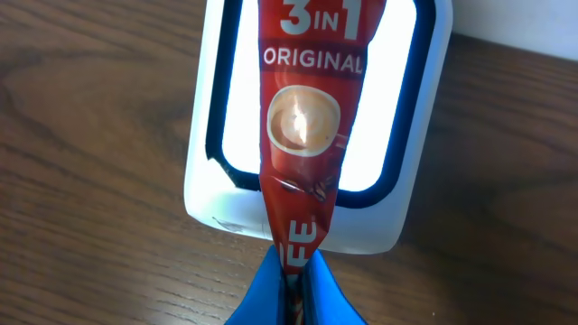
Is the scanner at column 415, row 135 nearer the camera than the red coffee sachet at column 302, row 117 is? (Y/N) N
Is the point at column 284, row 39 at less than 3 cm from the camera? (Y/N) N
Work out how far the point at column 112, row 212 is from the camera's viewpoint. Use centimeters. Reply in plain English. The point at column 112, row 212 is at a depth of 17.6 cm.
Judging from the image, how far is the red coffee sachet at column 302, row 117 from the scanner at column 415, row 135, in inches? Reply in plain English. As the crow flies, the red coffee sachet at column 302, row 117 to the scanner at column 415, row 135 is 2.3 in.
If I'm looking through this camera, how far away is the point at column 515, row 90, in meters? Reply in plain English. The z-distance from the camera to the point at column 515, row 90 is 0.189 m.
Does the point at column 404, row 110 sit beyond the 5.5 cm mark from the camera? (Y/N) Y
